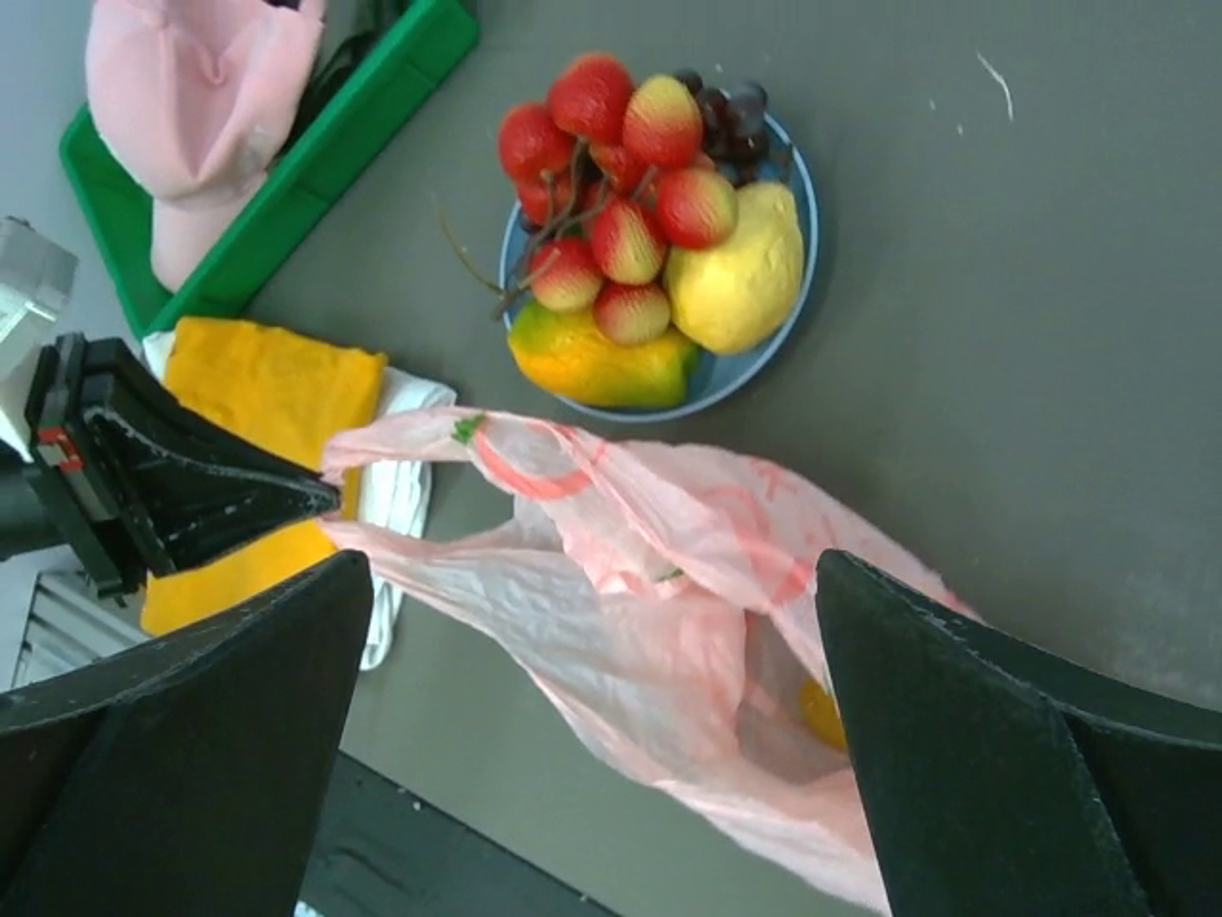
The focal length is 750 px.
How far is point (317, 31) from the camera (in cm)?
51.3
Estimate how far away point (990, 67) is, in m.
0.385
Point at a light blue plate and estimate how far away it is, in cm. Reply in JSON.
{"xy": [718, 377], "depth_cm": 41.9}
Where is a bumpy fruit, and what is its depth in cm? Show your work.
Pixel: (663, 128)
Edges: (662, 77), (662, 167)
Span in pixels = 167 - 77 = 90 px
True span ≈ 3.9 cm
Depth = focal length · true span / span in pixels = 750 · 3.9 / 90 = 32.5 cm
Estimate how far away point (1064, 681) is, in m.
0.084
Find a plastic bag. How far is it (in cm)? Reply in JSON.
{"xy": [646, 577], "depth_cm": 36.3}
